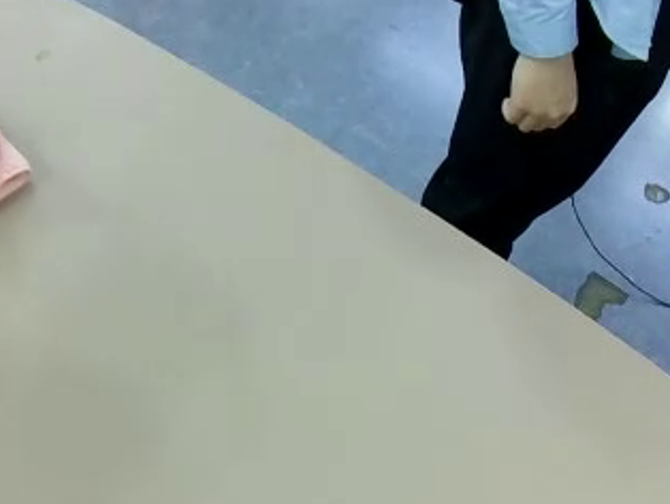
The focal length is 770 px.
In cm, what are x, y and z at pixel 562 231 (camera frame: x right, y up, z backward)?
(56.9, 5.8, -188.4)

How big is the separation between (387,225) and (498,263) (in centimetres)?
11.5

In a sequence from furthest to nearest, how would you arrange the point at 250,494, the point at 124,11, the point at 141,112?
the point at 124,11 → the point at 141,112 → the point at 250,494

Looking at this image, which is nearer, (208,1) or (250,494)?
(250,494)

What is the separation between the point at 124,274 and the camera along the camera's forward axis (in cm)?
70.6

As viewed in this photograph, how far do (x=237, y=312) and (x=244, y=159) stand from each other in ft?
0.628

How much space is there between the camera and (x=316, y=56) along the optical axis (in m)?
2.290

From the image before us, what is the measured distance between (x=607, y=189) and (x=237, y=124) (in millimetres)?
1422

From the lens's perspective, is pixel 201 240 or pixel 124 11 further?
pixel 124 11

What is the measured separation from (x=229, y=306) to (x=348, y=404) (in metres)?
0.143

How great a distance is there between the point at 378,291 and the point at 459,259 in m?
0.091

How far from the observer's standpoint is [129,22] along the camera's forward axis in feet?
7.785

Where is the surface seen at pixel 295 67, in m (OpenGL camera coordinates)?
(-0.110, 0.549, -2.254)

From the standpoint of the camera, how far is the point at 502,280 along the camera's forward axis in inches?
28.72

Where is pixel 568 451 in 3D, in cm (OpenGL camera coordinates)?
(20.2, -16.5, -62.4)

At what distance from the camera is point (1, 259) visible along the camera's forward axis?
0.708 m

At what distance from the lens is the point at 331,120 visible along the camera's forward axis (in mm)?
2118

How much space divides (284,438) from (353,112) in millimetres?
1625

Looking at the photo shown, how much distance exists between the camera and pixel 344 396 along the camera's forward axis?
64.2cm

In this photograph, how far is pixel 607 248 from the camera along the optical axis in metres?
1.864

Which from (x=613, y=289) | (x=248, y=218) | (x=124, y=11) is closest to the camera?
(x=248, y=218)

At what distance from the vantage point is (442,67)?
2289 millimetres

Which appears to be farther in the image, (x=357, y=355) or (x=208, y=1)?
(x=208, y=1)
